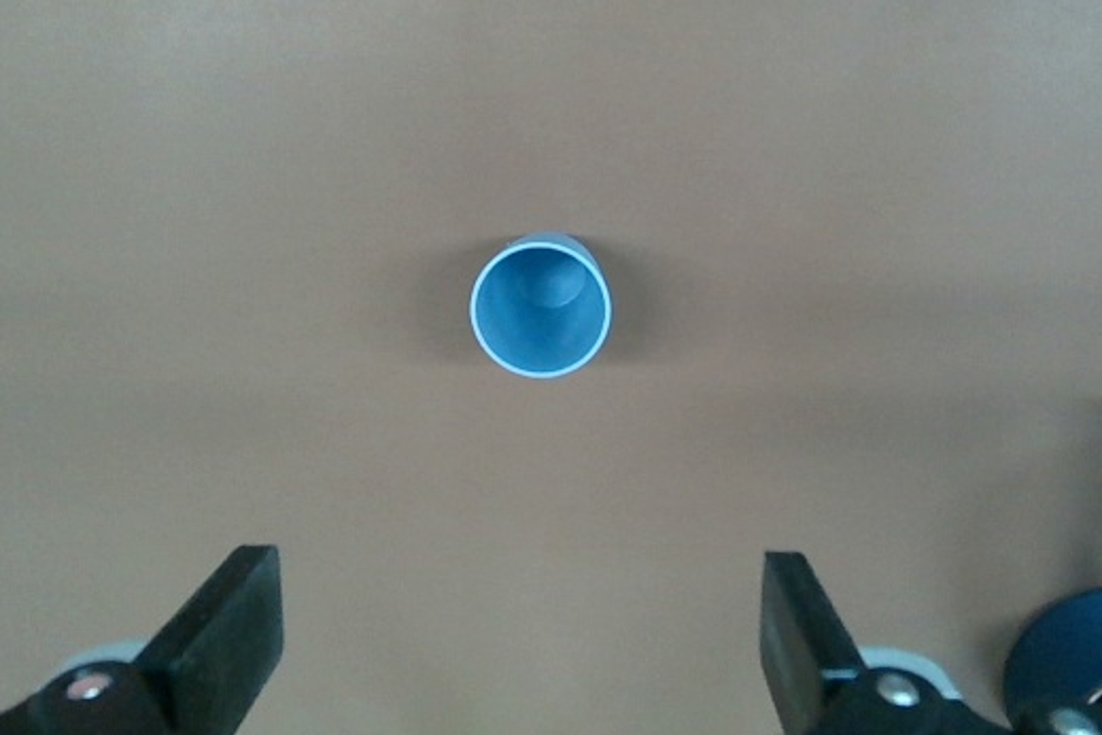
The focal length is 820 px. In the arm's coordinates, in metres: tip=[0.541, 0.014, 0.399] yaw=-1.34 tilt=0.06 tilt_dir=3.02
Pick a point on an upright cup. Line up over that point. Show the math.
Upright cup: pixel (542, 306)
Where the gripper would land: (573, 258)
Error right in the image ≈ -0.021 m
Error up in the image ≈ -0.034 m
Image right, in the arm's axes = (cos(yaw), sin(yaw)) = (cos(-1.34), sin(-1.34)) = (0.229, -0.973)
Image up, in the arm's axes = (-sin(yaw), cos(yaw)) = (0.973, 0.229)
Move = error right * image right + error up * image up = -0.021 * (0.229, -0.973) + (-0.034) * (0.973, 0.229) = (-0.038, 0.013) m
New position = tip + move = (0.541, 0.014) + (-0.038, 0.013) = (0.503, 0.027) m
Distance to move = sqrt((-0.038)^2 + 0.013^2) = 0.040 m
Lined up before the move (within 0.02 m)? 0.040 >= 0.02, so no
